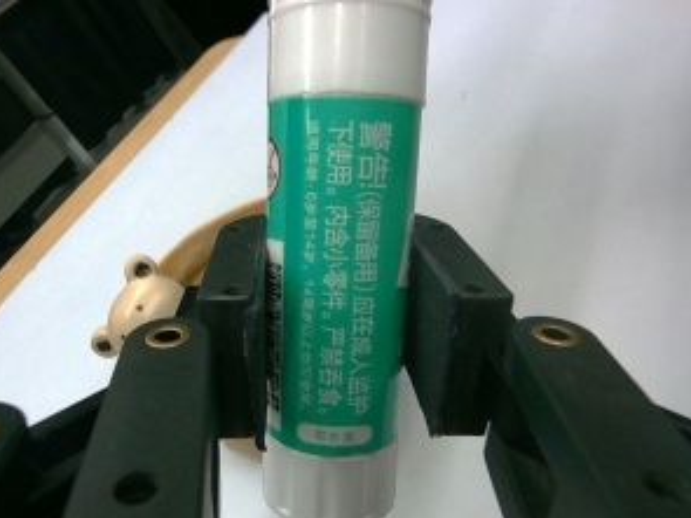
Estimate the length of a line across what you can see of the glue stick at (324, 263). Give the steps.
True span: about 2.5 cm
Endpoints: (270, 263), (408, 265)
Span in the image = sqrt((408 - 270)^2 + (265 - 263)^2) = 138 px
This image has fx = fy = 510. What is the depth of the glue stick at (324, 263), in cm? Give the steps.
Depth = focal length * true span / span in the image = 510 * 2.5 / 138 = 9.2 cm
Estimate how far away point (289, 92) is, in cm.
8.6
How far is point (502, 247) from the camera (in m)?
0.239
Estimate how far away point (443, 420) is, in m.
0.085
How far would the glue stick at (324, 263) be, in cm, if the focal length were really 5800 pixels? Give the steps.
Depth = focal length * true span / span in the image = 5800 * 2.5 / 138 = 105.1 cm
